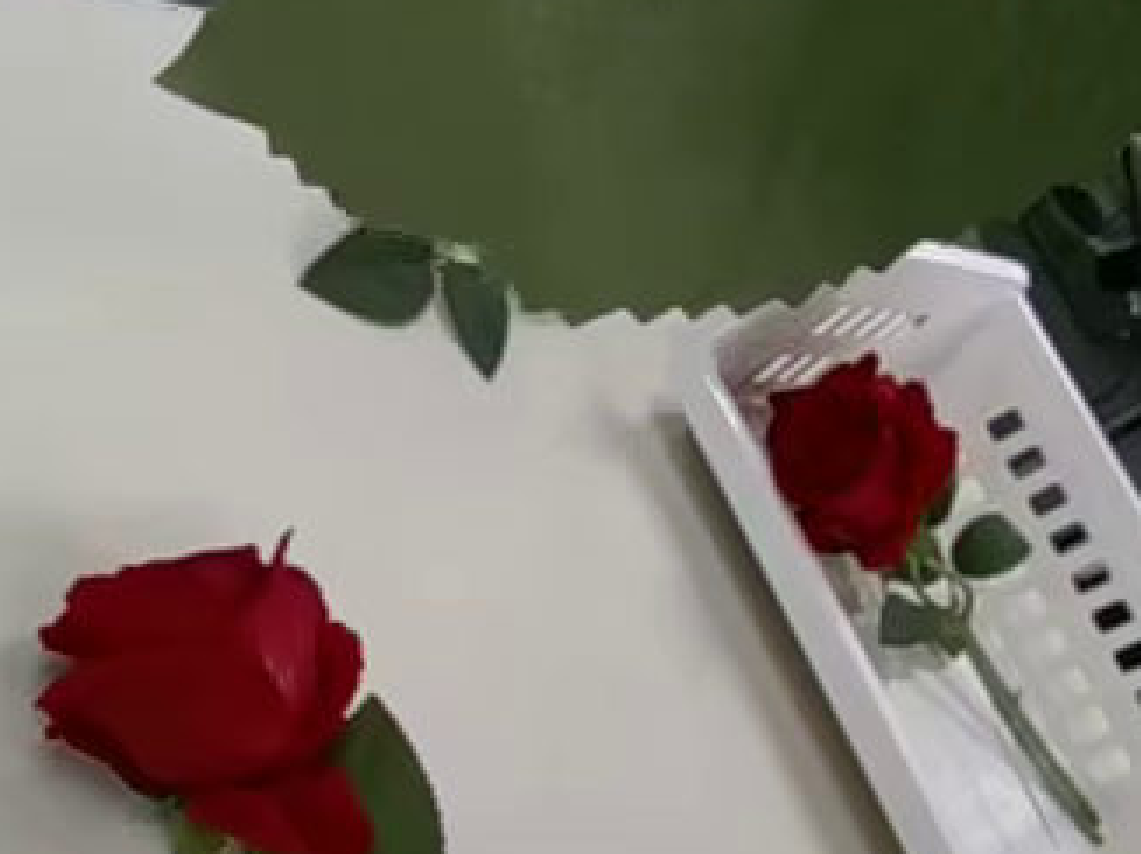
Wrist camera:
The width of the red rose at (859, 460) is 8 cm.
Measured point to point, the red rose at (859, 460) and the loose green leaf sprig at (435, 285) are 20 cm apart.
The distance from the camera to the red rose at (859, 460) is 61 cm.
